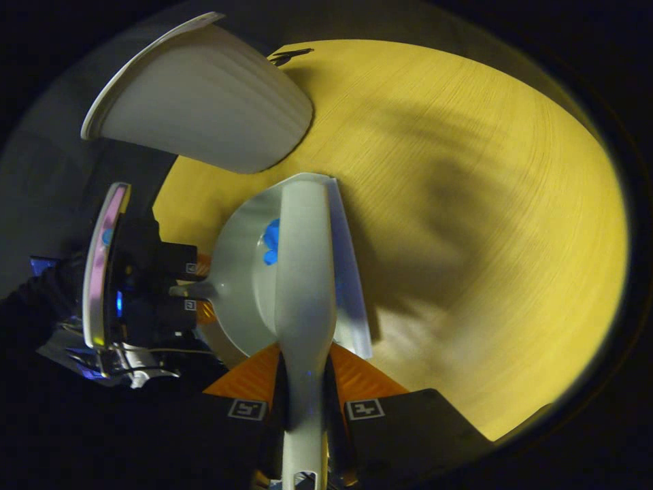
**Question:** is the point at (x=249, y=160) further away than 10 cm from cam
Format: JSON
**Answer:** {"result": true}

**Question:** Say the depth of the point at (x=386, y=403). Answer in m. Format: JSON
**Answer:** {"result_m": 0.064}

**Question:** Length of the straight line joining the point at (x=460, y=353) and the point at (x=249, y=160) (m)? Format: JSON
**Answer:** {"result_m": 0.351}

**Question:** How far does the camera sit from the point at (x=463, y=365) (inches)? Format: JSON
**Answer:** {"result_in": 6.4}

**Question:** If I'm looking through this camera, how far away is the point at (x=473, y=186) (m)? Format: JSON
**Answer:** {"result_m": 0.178}

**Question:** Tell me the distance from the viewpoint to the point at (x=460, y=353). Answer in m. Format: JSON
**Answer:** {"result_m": 0.168}

